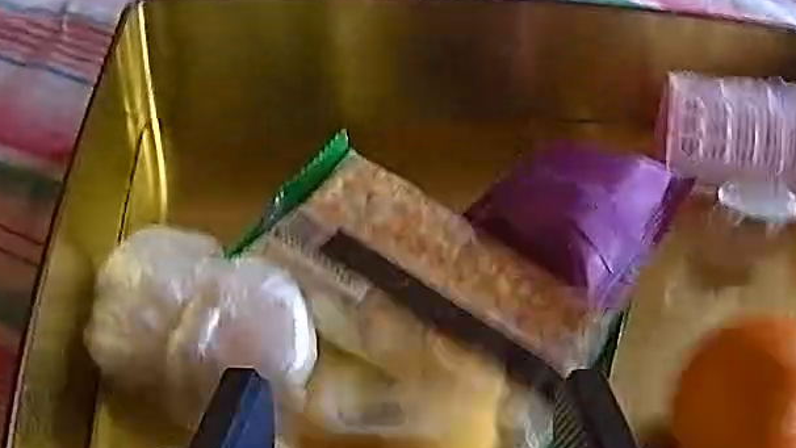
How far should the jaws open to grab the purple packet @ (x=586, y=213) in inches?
1.8
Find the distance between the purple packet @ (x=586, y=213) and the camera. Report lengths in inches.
8.5
